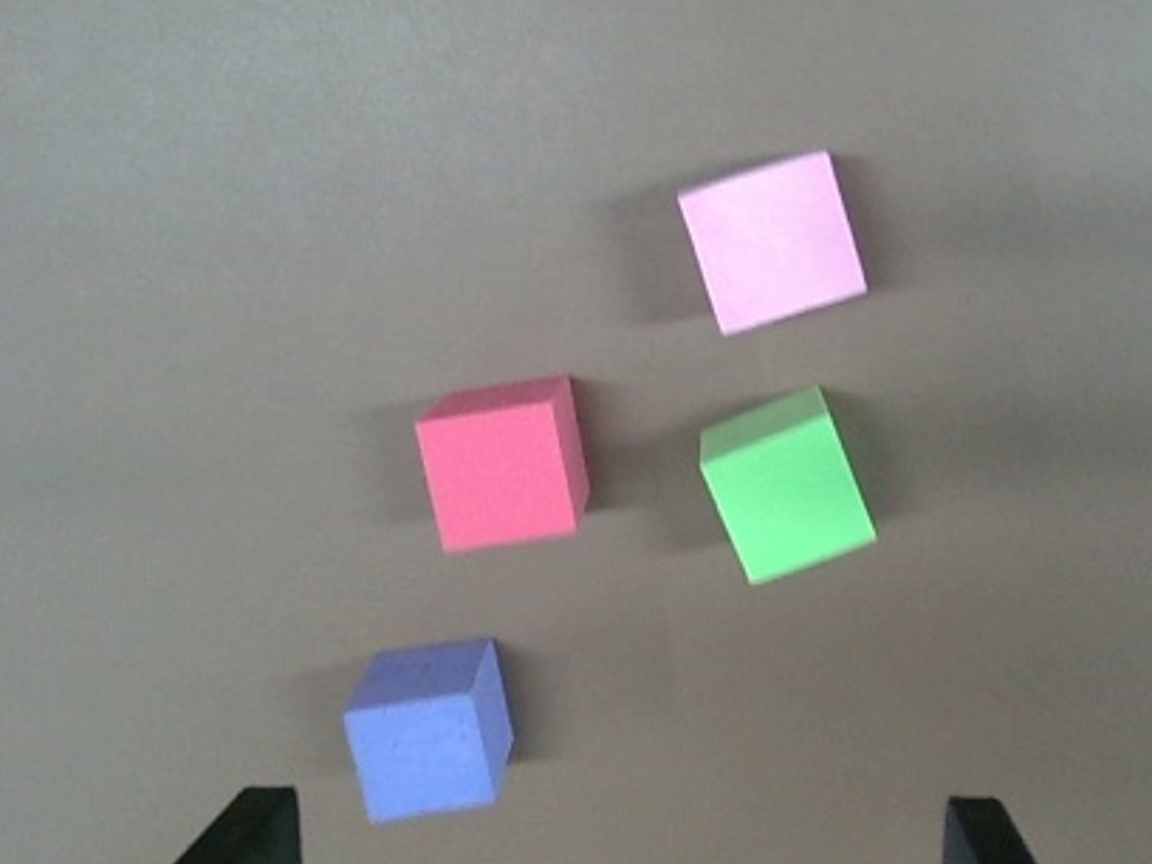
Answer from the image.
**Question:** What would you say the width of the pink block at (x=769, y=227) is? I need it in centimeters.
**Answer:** Probably around 6.1 centimeters.

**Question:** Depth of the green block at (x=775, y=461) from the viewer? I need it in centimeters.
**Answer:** Roughly 47.4 centimeters.

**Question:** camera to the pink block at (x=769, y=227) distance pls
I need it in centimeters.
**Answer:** It's 44.8 centimeters away.

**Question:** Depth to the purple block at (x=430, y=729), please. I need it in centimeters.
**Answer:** It's 50.8 centimeters away.

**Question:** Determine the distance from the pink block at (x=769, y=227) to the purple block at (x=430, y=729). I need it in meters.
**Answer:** That's roughly 0.276 meters.

